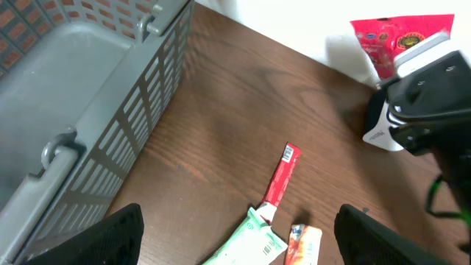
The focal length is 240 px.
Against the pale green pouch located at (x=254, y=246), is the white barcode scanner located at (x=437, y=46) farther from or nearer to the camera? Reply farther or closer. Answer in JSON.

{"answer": "closer"}

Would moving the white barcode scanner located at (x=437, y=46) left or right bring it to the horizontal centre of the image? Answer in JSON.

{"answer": "left"}

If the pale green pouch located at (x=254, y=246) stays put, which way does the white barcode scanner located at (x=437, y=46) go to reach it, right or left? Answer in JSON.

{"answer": "left"}

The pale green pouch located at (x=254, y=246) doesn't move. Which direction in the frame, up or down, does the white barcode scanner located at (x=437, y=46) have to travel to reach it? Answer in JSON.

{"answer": "down"}

